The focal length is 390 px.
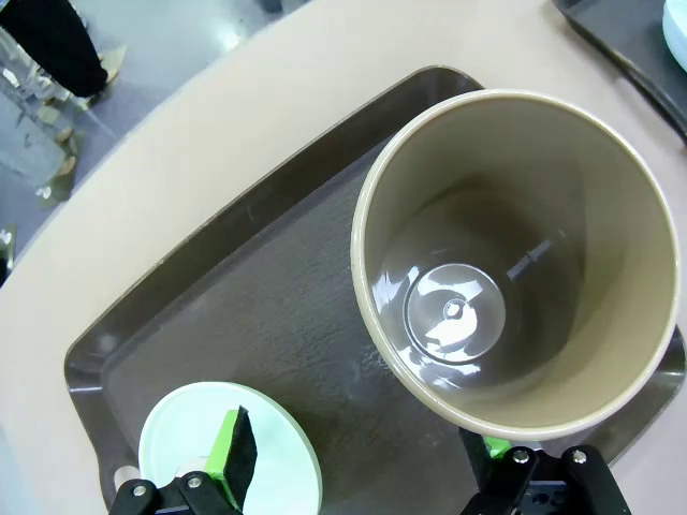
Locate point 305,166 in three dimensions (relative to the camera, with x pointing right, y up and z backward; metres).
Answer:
(-0.021, 0.066, -0.254)

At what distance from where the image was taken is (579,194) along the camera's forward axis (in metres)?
0.131

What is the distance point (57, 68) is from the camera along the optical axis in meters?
1.093

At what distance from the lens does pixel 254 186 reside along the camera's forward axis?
24.8cm

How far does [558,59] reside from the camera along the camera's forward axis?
0.869ft

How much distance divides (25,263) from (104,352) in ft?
0.450

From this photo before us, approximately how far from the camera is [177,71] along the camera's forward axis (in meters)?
1.422

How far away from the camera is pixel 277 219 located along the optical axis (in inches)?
10.18

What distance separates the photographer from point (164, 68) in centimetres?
143.8

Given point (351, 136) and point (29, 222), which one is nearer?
point (351, 136)

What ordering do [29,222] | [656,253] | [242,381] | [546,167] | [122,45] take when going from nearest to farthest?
[656,253] → [546,167] → [242,381] → [29,222] → [122,45]

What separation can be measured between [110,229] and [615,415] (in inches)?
15.40

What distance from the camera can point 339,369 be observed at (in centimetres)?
23.4

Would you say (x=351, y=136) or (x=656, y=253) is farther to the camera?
(x=351, y=136)

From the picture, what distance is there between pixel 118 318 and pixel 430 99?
0.911ft

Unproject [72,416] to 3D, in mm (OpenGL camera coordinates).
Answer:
(-213, -122, -246)

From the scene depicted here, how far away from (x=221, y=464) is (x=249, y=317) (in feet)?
0.474

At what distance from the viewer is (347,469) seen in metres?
0.222

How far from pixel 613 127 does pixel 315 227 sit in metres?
0.255

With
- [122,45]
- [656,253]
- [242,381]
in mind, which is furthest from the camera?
[122,45]

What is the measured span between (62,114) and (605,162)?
207.4cm

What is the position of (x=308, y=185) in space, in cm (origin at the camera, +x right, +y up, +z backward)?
(-1.9, 5.4, -25.9)

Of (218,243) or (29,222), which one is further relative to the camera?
(29,222)
